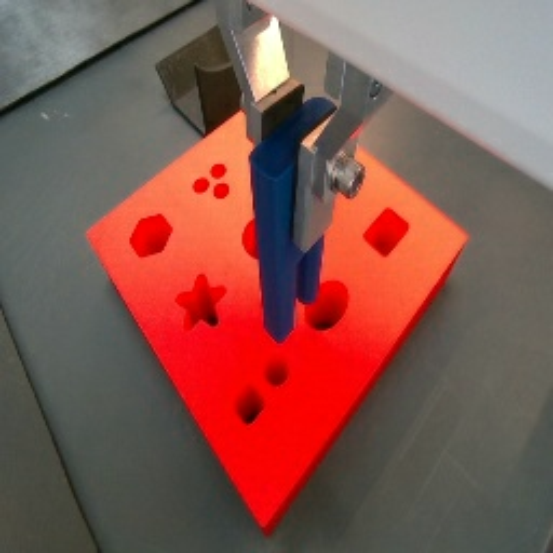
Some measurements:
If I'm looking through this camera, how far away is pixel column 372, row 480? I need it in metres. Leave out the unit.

0.244

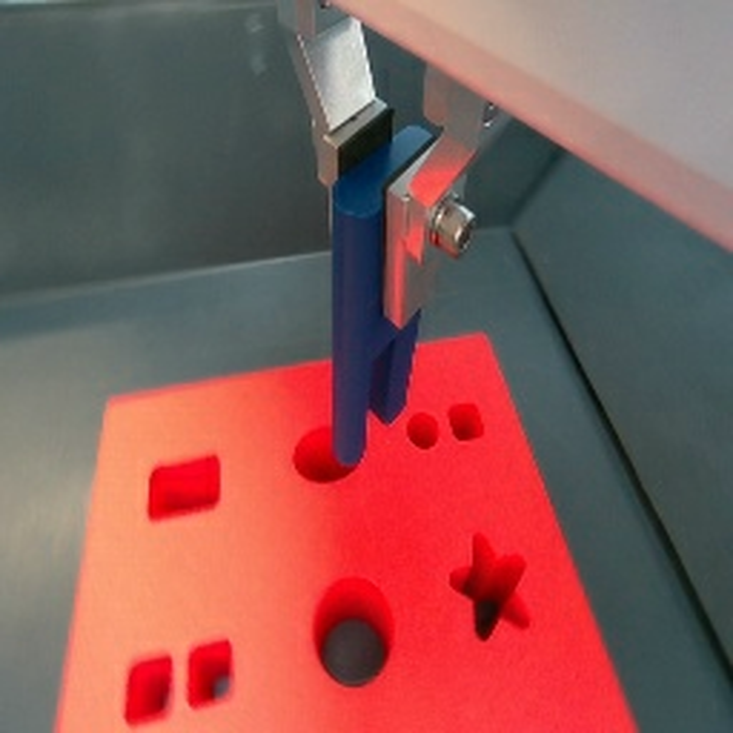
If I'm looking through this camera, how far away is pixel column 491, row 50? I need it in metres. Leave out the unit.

0.071

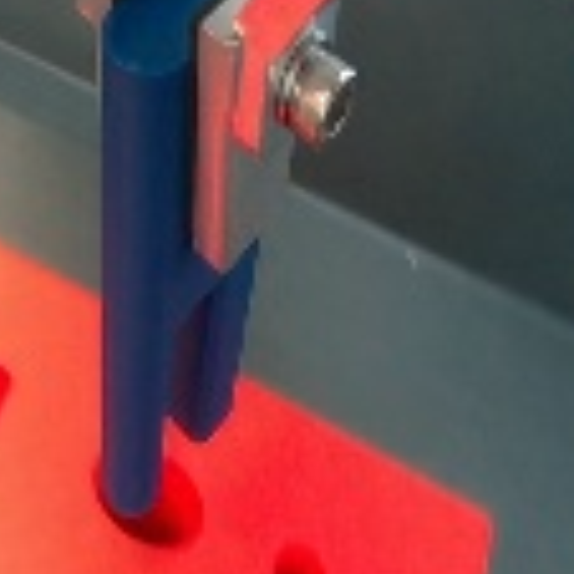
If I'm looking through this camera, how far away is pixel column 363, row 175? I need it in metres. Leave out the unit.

0.404

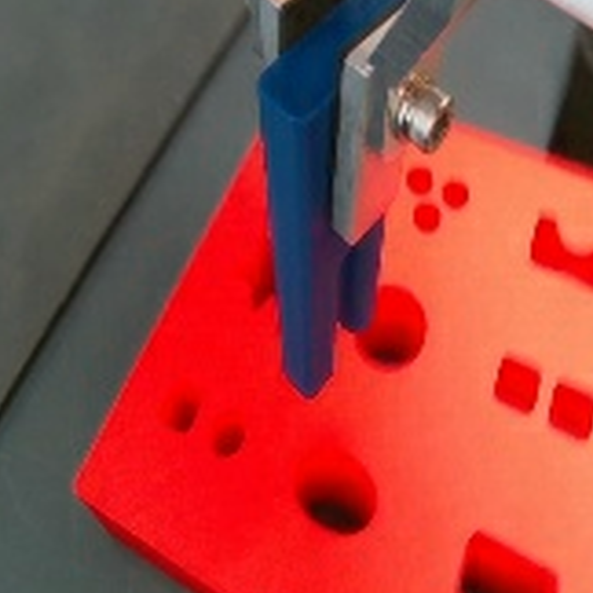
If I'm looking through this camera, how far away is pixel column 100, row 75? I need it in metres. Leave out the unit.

0.379

